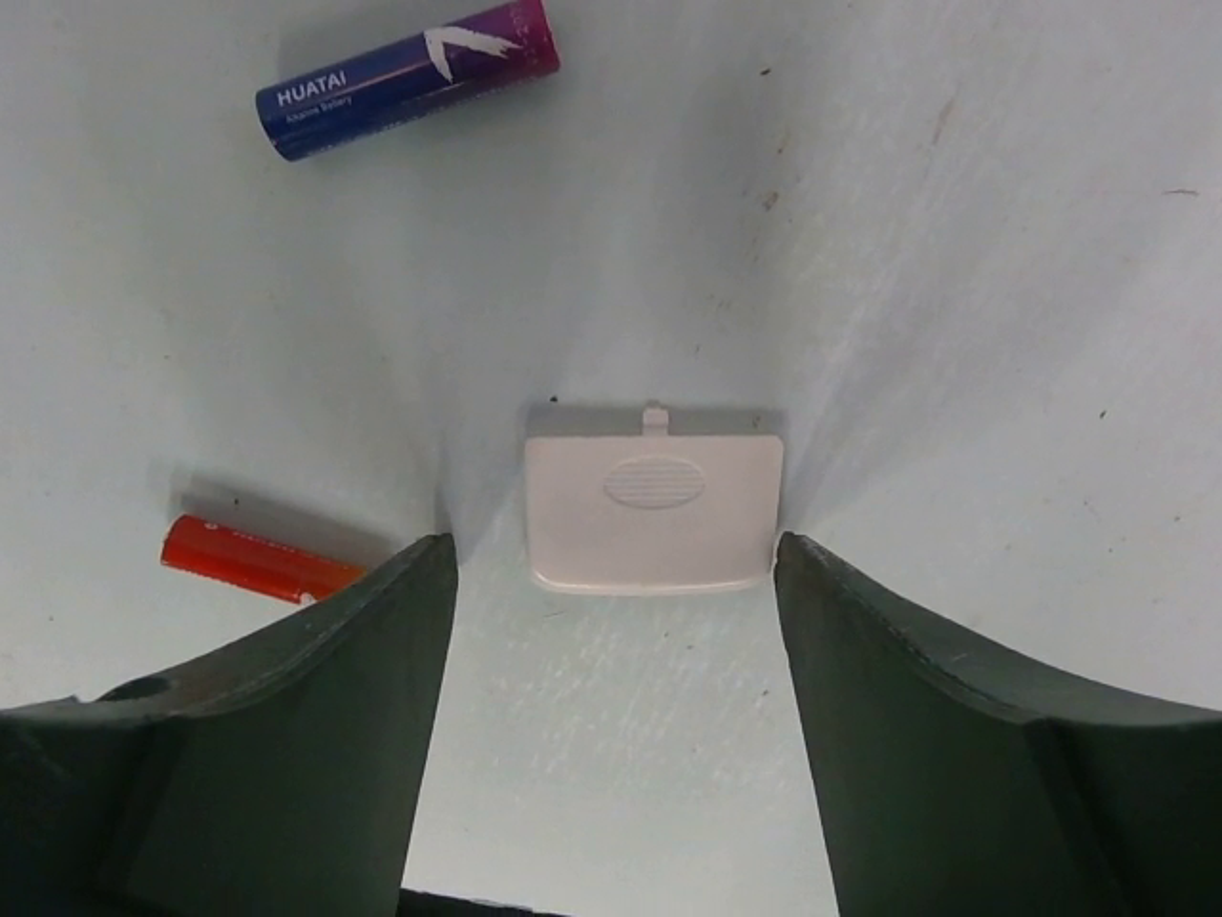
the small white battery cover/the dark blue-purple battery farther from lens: The small white battery cover.
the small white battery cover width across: 5.0 centimeters.
